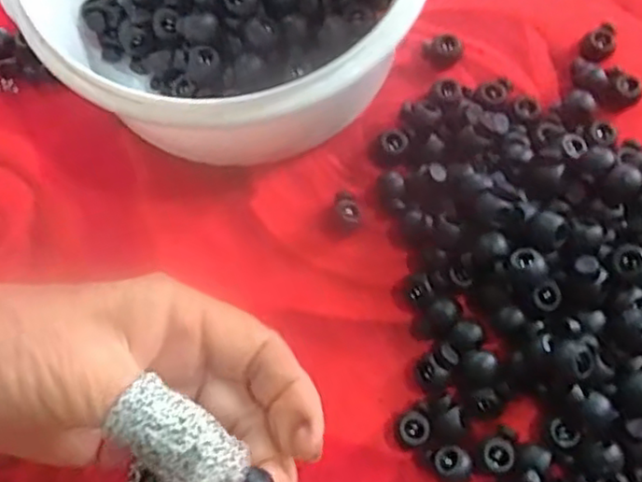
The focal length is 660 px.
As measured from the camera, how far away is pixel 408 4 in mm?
239

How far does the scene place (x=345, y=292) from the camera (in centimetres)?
28.8

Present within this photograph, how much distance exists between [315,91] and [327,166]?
0.236 feet

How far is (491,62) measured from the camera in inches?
12.38

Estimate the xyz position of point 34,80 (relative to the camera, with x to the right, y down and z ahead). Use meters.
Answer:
(-0.137, -0.076, 0.317)

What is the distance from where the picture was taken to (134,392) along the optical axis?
0.647 feet

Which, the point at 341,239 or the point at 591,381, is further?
the point at 341,239

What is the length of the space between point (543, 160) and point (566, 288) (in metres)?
0.05

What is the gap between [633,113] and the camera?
1.006ft

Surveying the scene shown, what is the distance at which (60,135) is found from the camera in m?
0.31

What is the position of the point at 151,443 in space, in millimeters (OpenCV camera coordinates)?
(-50, 60, 196)

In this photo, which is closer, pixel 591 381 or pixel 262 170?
pixel 591 381

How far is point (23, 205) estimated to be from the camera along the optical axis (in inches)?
11.99

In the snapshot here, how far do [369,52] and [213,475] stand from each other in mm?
149

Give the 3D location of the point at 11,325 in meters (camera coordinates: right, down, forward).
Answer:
(-0.095, 0.026, 0.203)

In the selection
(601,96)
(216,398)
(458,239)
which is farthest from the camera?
(601,96)

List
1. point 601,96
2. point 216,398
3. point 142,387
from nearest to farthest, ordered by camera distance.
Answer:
1. point 142,387
2. point 216,398
3. point 601,96

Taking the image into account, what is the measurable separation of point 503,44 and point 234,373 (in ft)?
0.66

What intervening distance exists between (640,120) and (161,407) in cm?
24.8

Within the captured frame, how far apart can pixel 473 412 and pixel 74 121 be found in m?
0.22

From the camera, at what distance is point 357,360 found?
0.916 ft

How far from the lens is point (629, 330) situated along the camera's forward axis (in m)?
0.25

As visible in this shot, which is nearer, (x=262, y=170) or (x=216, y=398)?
(x=216, y=398)
